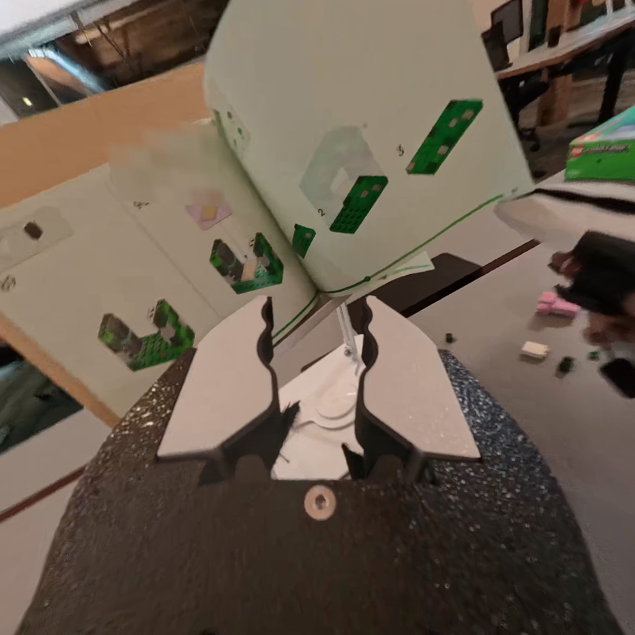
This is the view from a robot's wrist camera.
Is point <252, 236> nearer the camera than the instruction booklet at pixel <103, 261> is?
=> Nope.
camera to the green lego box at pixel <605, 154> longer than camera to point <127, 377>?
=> Yep.
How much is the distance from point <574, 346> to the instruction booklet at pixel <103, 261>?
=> In the real scene, point <574, 346> and the instruction booklet at pixel <103, 261> are separated by 47.5 cm, point to point.
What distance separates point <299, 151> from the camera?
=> The camera sees point <299, 151> at a depth of 18.4 cm.
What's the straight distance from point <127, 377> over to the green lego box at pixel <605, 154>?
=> The green lego box at pixel <605, 154> lies at a distance from point <127, 377> of about 84.6 cm.
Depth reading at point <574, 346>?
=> Point <574, 346> appears at a camera distance of 31.3 cm.
